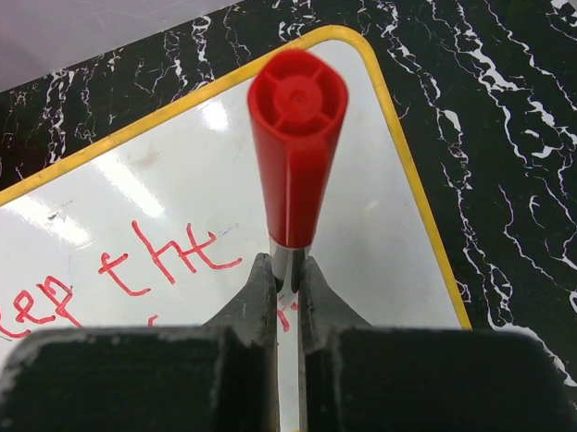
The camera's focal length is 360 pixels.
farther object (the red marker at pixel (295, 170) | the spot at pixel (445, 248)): The spot at pixel (445, 248).
